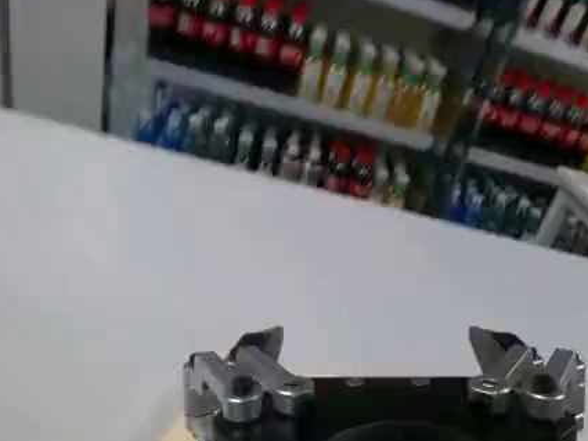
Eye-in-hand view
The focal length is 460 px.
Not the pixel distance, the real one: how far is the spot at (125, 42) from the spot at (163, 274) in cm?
102.5

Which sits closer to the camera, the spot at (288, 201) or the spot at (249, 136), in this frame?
spot at (288, 201)

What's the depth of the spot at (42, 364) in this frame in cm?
31.2

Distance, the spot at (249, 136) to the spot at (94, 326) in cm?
111.7

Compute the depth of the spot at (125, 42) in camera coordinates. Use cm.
124.6

